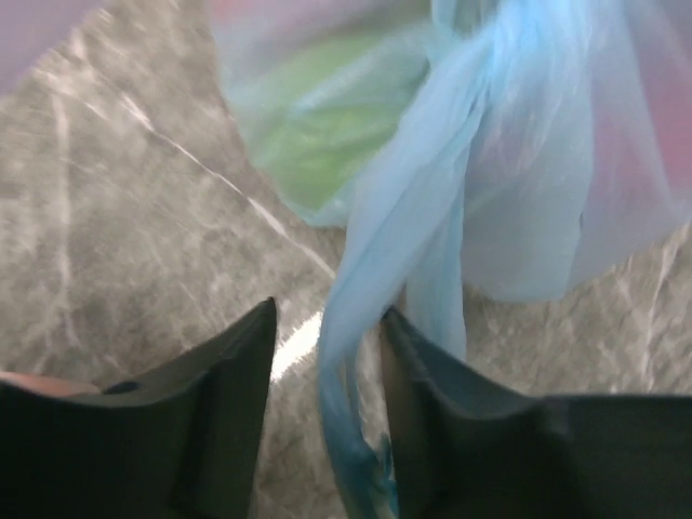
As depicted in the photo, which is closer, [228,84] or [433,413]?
[433,413]

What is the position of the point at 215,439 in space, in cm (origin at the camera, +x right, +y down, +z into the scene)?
(-2.6, 3.6, 8.5)

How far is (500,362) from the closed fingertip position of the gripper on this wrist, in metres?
0.139

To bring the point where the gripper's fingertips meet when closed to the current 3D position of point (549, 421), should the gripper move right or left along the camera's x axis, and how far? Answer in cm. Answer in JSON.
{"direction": "right", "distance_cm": 2.3}

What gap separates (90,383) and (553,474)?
0.949 ft

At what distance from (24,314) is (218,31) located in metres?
0.218

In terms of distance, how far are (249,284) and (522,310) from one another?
0.161 m

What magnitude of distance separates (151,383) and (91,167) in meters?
0.243

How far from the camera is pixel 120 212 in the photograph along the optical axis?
0.265 m

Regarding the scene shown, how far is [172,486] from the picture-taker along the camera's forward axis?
68mm

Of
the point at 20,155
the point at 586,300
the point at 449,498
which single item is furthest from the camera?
the point at 20,155

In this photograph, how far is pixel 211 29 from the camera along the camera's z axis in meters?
0.268

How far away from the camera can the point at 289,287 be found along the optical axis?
0.254m

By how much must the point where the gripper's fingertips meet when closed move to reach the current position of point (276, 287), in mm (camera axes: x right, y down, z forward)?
(-35, -3, 105)

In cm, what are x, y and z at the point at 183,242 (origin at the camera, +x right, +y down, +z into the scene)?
(-9.9, -1.2, 26.1)

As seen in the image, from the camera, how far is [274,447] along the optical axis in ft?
0.815

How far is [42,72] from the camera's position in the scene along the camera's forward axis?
27.5cm

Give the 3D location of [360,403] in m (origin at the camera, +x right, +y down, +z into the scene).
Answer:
(0.009, 0.082, 0.245)

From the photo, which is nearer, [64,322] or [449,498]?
[449,498]

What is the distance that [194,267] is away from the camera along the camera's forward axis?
0.850ft

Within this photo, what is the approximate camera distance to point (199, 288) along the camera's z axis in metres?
0.258

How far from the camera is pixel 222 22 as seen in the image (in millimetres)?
268

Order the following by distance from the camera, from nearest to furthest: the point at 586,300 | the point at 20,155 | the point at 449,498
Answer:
1. the point at 449,498
2. the point at 586,300
3. the point at 20,155

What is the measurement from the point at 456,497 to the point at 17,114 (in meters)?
0.340

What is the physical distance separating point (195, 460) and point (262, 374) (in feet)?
0.186

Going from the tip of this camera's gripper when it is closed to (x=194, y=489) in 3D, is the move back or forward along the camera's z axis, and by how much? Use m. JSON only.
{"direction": "back", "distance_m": 0.075}
